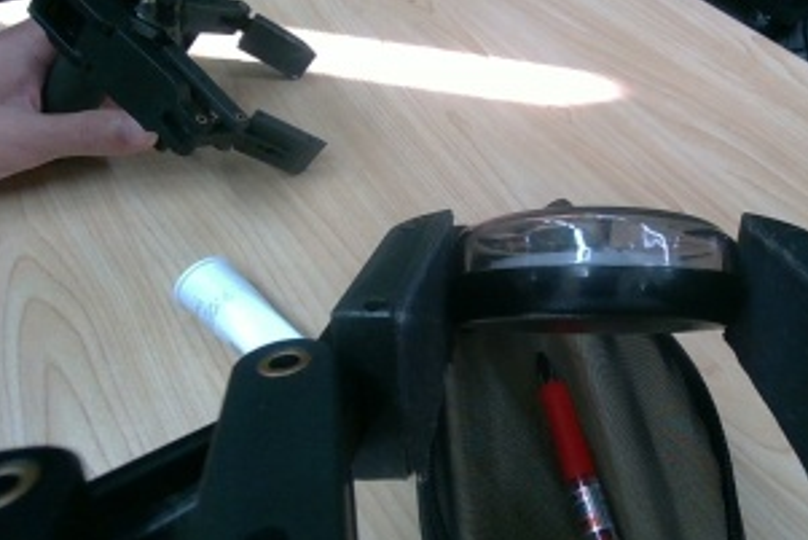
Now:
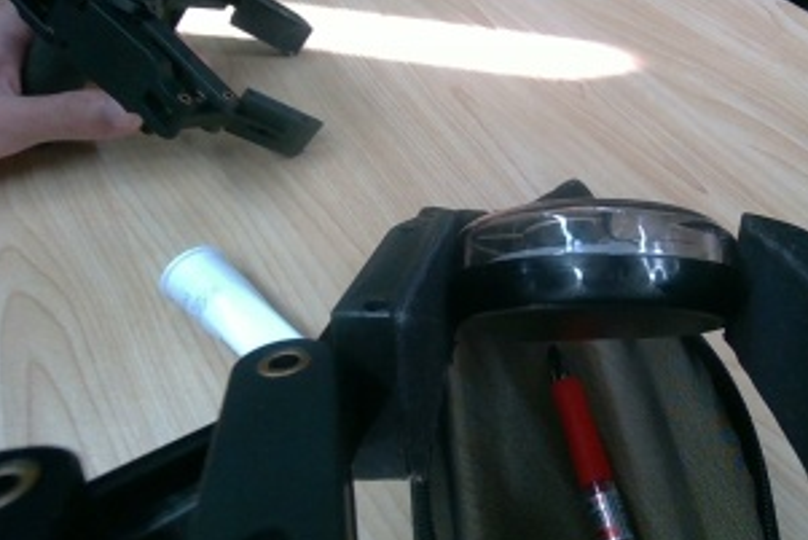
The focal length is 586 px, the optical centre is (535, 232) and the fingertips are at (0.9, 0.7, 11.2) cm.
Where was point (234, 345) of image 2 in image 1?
[243, 349]
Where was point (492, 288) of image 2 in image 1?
[491, 295]
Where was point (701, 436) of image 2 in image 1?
[676, 435]
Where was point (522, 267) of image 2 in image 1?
[520, 274]
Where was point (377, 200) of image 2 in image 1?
[376, 216]
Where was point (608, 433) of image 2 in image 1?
[591, 433]
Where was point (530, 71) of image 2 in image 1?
[521, 97]
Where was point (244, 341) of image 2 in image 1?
[251, 345]
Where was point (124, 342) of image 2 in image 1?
[137, 346]
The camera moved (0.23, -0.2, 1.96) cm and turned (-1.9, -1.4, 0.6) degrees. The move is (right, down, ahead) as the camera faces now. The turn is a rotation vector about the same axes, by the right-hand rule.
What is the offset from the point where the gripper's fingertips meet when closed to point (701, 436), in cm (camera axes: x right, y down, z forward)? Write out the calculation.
Same point in image 1: (676, 435)
Lens distortion: small
Without the rotation = (676, 435) rotated by (1.9, 1.4, -0.6) degrees = (692, 413)
Shift in y = 413 - 436 = -23 px
Pixels from centre = 413 - 232 = 181 px
Depth = (focal length · move down - pixels from centre · move ahead) / shift = (586 · (-0.2) - 181 · 1.96) / (-23) = (-117.2 - 354.76) / (-23) = -471.96 / (-23) = 20.5 cm
Right of the camera = (x - centre x) · depth / focal length = (701 - 535) · 20.5 / 586 = 5.8 cm
Down from the camera = (y - centre y) · depth / focal length = (436 - 232) · 20.5 / 586 = 7.1 cm
Offset = (right, down, depth) - fingertips = (5.8, 7.1, 20.5) - (0.9, 0.7, 11.2) = (4.9, 6.4, 9.3) cm
Between the fingers? no
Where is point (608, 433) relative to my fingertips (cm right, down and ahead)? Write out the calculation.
Same point in image 1: (591, 433)
Lens distortion: small
Without the rotation = (591, 433) rotated by (1.9, 1.4, -0.6) degrees = (607, 411)
Shift in y = 411 - 433 = -22 px
Pixels from centre = 411 - 232 = 179 px
Depth = (focal length · move down - pixels from centre · move ahead) / shift = (586 · (-0.2) - 179 · 1.96) / (-22) = (-117.2 - 350.84) / (-22) = -468.04 / (-22) = 21.3 cm
Right of the camera = (x - centre x) · depth / focal length = (608 - 535) · 21.3 / 586 = 2.7 cm
Down from the camera = (y - centre y) · depth / focal length = (433 - 232) · 21.3 / 586 = 7.3 cm
Offset = (right, down, depth) - fingertips = (2.7, 7.3, 21.3) - (0.9, 0.7, 11.2) = (1.8, 6.6, 10.1) cm
Between the fingers? no
